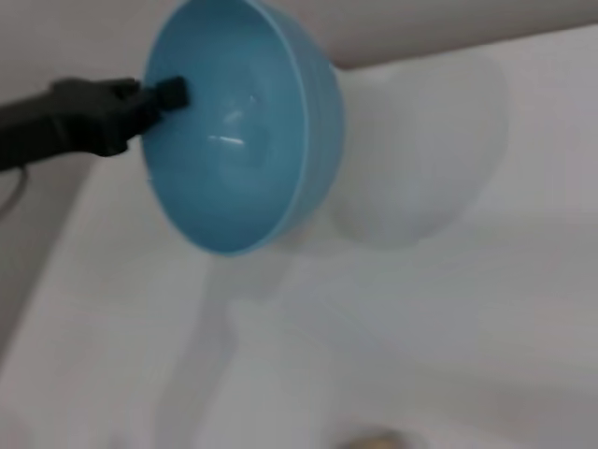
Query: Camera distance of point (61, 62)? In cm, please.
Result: 72.5
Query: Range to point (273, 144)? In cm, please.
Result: 41.9
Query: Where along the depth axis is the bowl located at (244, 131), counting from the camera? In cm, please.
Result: 42.4
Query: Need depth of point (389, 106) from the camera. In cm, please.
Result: 46.7
